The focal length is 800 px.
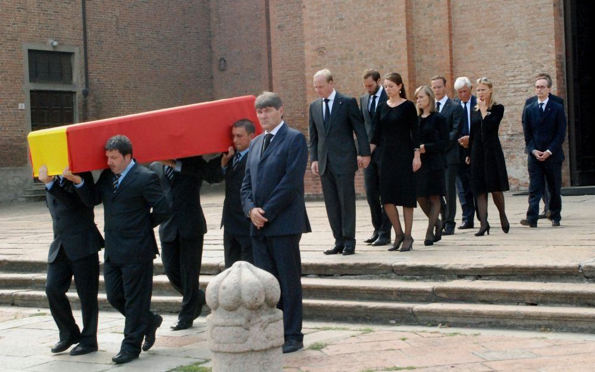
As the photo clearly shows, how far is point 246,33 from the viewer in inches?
938

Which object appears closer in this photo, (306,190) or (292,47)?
(306,190)

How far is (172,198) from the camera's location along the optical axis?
6145mm

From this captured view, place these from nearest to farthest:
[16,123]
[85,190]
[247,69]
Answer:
[85,190] → [16,123] → [247,69]

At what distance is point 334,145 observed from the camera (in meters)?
7.29

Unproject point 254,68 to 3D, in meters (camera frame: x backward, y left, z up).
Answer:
(-23.72, 1.26, 3.48)

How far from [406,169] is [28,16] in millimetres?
15838

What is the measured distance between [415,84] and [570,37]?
2811 millimetres

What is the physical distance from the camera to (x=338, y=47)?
15.3m

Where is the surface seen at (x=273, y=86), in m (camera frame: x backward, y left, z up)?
(-20.47, 0.60, 2.56)

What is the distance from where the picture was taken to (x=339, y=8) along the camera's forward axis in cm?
1527

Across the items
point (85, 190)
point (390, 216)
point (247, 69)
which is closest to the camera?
point (85, 190)

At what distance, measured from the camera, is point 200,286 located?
721 cm

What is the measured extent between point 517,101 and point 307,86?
4.21 metres

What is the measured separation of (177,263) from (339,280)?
4.48 feet

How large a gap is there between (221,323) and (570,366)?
2.01m

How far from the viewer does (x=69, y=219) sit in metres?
5.65

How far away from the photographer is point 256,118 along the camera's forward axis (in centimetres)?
616

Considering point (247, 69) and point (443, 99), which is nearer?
point (443, 99)

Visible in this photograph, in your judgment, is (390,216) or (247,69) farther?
(247,69)

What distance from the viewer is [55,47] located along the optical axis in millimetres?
20812

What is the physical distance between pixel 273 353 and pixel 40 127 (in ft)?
60.2

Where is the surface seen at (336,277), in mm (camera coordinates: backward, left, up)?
(-6770, -330, -777)
